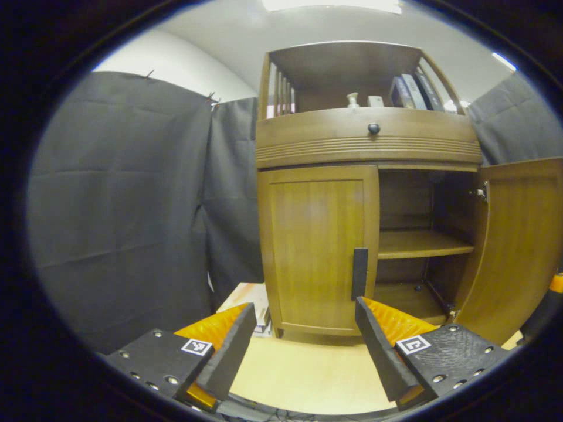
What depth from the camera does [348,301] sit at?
41.1cm

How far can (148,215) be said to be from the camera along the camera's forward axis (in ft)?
2.473

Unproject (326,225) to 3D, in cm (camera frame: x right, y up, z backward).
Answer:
(10.1, -3.9, -41.3)

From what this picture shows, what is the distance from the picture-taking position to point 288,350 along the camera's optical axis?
18.08 inches

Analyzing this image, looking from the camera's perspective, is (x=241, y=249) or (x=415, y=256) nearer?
(x=415, y=256)

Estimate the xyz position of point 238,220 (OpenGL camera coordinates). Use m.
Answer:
(-0.247, -0.063, -1.062)

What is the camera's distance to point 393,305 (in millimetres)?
508

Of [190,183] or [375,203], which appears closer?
[375,203]

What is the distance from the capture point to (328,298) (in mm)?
430

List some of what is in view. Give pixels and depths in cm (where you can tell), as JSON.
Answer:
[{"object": "shoe cabinet", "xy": [368, 152], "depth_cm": 36.4}, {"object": "booth wall", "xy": [122, 199]}]

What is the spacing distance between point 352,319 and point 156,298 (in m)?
0.890

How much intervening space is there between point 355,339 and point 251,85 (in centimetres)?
325.5

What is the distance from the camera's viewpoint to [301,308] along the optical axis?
462 mm

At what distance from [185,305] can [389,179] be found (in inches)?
48.16

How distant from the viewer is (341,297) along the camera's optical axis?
0.417m

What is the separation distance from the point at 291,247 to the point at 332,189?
18.6cm

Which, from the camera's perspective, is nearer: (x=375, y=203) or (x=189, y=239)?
(x=375, y=203)

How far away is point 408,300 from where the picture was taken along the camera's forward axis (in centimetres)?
51.3
